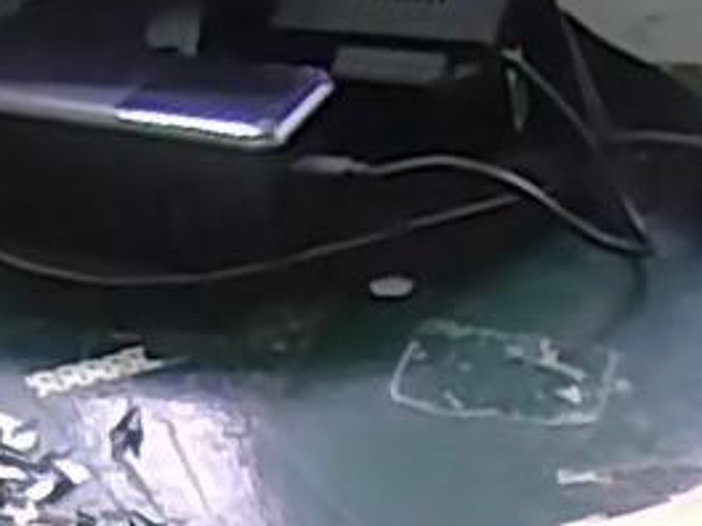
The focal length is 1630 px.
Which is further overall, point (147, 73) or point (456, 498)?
point (147, 73)

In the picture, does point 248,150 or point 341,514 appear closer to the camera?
point 341,514

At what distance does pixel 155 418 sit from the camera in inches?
16.98

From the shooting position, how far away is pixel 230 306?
476 mm

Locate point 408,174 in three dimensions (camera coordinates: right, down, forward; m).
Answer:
(0.016, -0.026, 0.485)

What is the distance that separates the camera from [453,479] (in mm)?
409

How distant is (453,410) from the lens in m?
0.438

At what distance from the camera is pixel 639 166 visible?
52.1 cm

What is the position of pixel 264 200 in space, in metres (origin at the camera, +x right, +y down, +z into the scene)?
(-0.026, -0.018, 0.489)

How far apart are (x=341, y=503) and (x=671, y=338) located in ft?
0.401

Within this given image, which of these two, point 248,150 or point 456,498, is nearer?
point 456,498

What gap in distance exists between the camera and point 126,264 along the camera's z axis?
0.501 meters

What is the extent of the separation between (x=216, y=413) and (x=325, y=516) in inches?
2.15

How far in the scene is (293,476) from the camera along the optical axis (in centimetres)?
41.1

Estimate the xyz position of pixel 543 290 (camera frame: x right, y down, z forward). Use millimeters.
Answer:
(56, 9, 491)

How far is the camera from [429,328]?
0.473 metres

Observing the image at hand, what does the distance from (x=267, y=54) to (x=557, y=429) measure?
0.546 feet

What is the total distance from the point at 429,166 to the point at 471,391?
0.246 feet

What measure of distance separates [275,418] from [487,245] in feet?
0.329

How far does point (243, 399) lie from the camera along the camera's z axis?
44.5cm

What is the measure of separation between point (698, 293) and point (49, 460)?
7.92 inches
